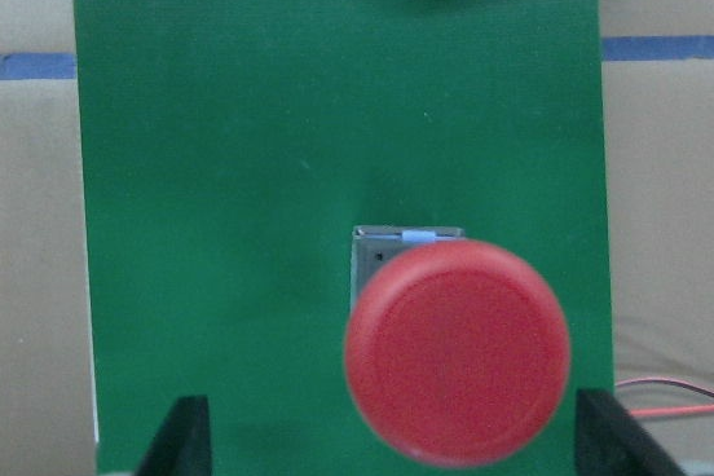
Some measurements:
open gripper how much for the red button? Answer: 0.048 m.
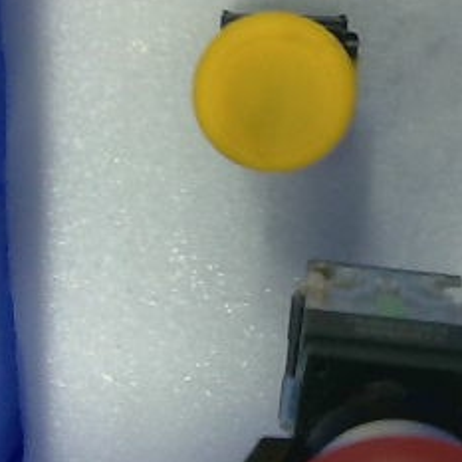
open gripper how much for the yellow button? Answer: 0.037 m.
